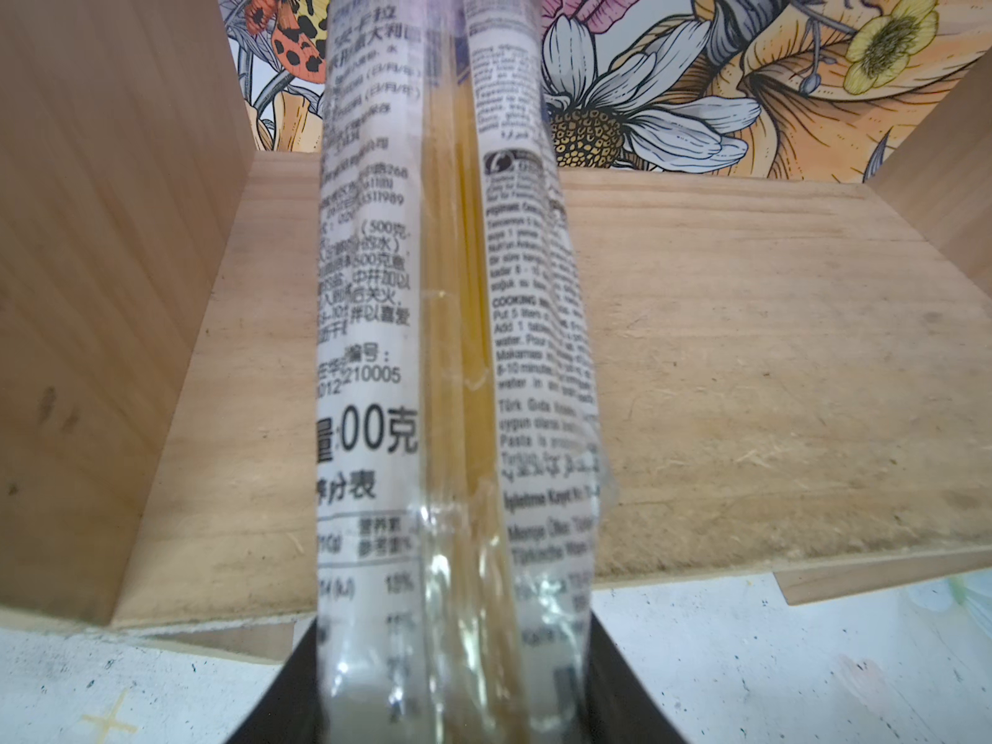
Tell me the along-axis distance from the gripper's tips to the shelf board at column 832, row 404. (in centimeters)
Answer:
About 7.6 cm along the axis.
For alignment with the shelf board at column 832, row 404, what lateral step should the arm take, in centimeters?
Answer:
Roughly 14.9 cm to the right.
